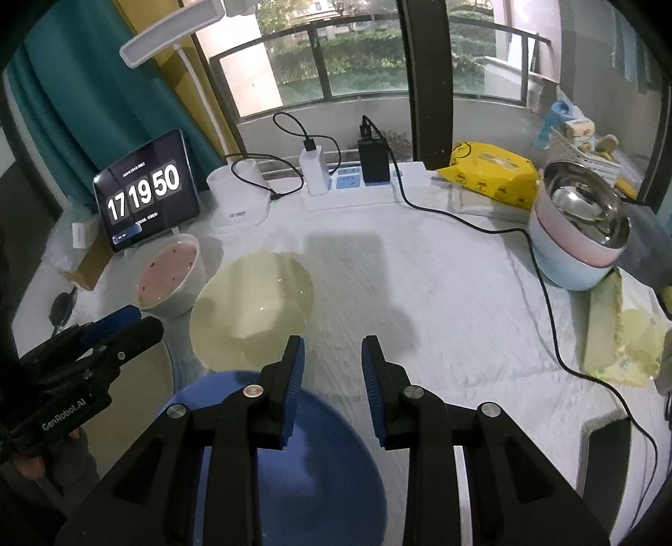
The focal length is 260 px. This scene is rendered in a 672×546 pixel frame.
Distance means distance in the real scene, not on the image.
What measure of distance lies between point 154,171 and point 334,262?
374mm

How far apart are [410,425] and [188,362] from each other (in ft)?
0.870

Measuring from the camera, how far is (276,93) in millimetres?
1579

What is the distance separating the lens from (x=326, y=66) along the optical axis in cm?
136.6

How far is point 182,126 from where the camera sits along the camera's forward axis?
0.331 m

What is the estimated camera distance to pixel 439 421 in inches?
2.42

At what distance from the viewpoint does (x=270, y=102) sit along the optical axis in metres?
1.623

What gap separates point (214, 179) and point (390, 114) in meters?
1.572

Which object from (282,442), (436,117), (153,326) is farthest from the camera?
(436,117)

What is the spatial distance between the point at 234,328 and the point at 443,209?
295mm

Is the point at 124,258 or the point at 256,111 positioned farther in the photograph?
the point at 256,111

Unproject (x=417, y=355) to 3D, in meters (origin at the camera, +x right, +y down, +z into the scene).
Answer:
(0.075, 0.072, 0.212)

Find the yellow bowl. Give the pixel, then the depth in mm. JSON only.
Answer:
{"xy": [252, 311], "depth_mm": 269}

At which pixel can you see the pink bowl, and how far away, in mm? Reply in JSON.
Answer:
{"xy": [168, 277], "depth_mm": 322}

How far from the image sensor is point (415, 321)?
0.763 feet

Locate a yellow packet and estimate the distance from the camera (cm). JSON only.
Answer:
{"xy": [492, 172], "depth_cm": 26.2}

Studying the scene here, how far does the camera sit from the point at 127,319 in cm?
15.7

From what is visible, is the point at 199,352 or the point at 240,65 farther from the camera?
the point at 240,65

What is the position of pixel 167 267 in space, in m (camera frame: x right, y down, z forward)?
(-0.238, -0.009, 0.319)

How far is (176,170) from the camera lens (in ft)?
1.208

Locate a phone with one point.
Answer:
[605,458]
